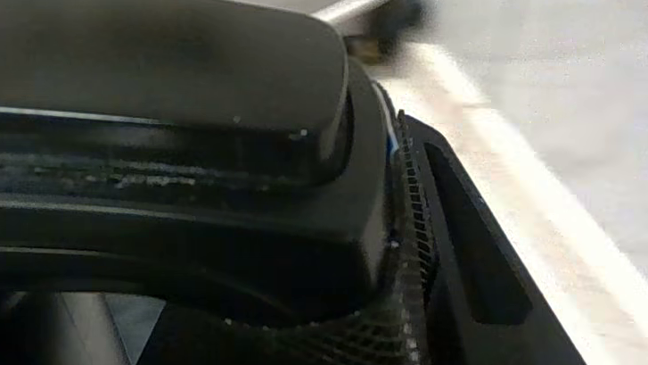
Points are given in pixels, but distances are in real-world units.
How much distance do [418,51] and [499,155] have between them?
141 millimetres

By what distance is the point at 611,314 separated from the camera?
12.99 inches

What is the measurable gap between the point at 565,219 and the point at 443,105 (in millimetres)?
147

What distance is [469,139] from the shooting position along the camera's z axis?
0.438 meters

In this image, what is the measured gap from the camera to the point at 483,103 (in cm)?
43.4

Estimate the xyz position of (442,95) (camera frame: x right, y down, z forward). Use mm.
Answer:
(95, -71, 465)

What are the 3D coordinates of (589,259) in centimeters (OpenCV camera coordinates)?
(15.4, 4.5, 34.2)

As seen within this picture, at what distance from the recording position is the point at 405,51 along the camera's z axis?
0.516m

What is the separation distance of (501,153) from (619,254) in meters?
0.106

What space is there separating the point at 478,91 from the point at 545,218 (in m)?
0.118

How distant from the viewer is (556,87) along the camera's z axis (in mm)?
355

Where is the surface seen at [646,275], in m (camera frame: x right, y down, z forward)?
(0.173, 0.050, 0.317)

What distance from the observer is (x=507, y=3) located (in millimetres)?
385

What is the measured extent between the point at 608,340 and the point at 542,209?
0.085m

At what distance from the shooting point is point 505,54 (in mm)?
398

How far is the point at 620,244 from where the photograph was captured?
332mm

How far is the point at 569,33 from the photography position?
33.6 cm
